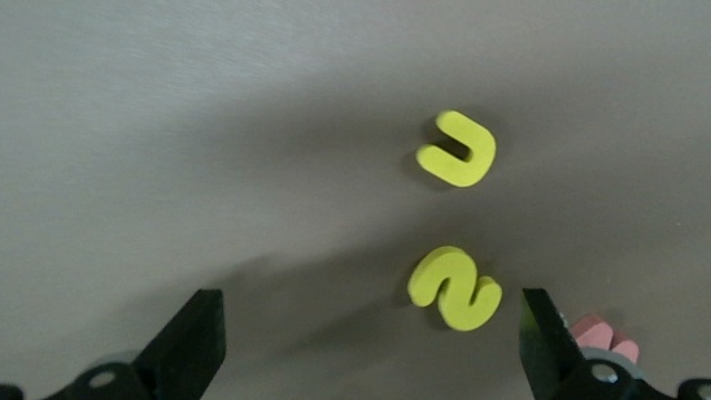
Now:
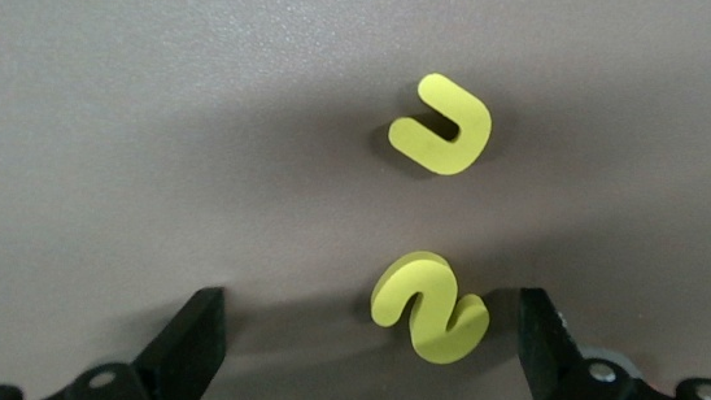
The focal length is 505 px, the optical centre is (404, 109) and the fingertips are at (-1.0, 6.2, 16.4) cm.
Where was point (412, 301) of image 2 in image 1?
[442, 285]
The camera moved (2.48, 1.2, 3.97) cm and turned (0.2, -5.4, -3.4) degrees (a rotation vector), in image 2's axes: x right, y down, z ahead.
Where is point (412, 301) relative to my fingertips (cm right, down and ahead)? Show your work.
In image 1: (442, 285)
Lens distortion: small
Without the rotation = (442, 285) rotated by (-0.2, 5.4, 3.4) degrees = (480, 292)
Shift in x = 480 - 412 = 68 px
Pixels from centre = 480 - 404 = 76 px
Depth = (focal length · move right - pixels from centre · move ahead) / shift = (505 · 2.48 - 76 · 3.97) / 68 = (1252.4 - 301.72) / 68 = 950.68 / 68 = 14.0 cm
Right of the camera = (x - centre x) · depth / focal length = (412 - 404) · 14.0 / 505 = 0.2 cm
Down from the camera = (y - centre y) · depth / focal length = (301 - 109) · 14.0 / 505 = 5.3 cm
From the fingertips = (right, down, depth) - fingertips = (0.2, 5.3, 14.0) - (-1.0, 6.2, 16.4) = (1.2, -0.9, -2.4) cm
Would closing now pinch that exact spot? maybe
